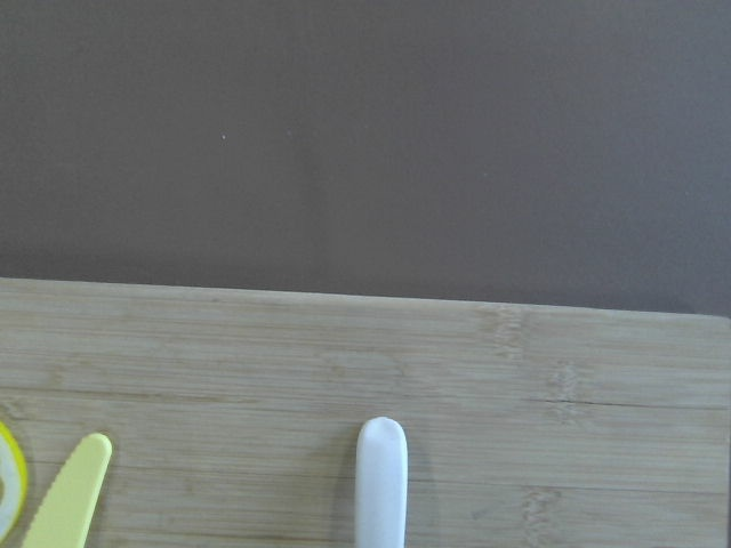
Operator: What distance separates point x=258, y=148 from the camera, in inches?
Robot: ~8.1 in
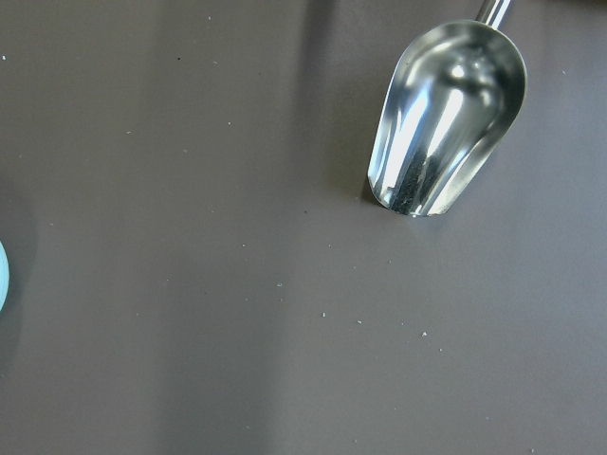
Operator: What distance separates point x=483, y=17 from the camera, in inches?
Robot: ~12.6 in
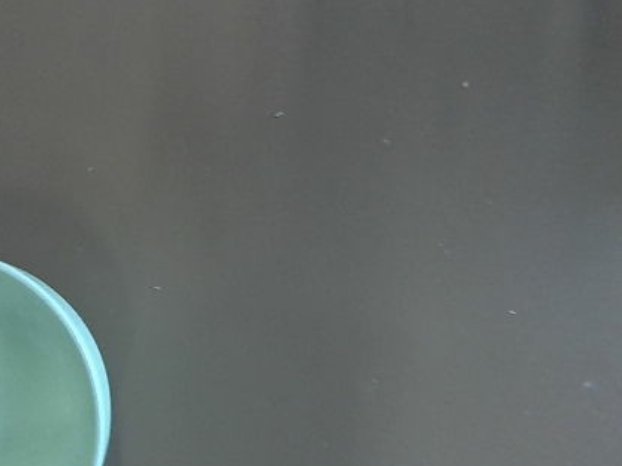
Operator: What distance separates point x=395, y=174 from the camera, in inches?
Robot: ~12.2 in
